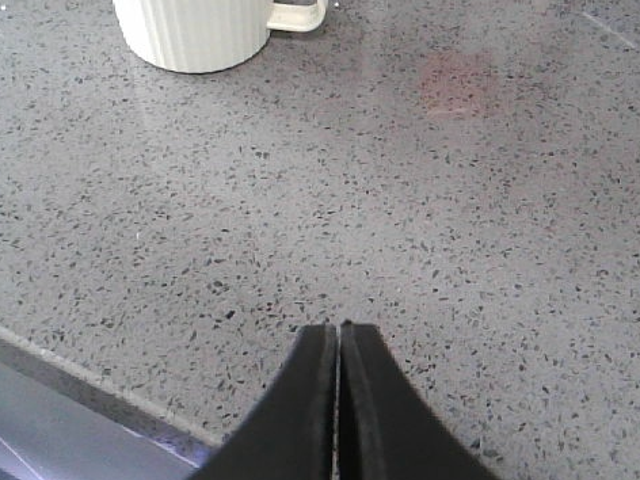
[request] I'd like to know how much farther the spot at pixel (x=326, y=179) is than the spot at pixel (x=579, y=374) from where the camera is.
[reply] Approximately 5.2 cm
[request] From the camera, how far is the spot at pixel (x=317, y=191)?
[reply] Approximately 27.9 cm
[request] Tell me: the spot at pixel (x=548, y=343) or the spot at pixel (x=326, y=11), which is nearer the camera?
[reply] The spot at pixel (x=548, y=343)
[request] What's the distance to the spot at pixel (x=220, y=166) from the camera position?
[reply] Approximately 28.5 cm
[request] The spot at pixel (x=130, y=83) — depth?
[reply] Approximately 31.3 cm
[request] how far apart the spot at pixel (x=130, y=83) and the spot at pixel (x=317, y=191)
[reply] Approximately 10.8 cm
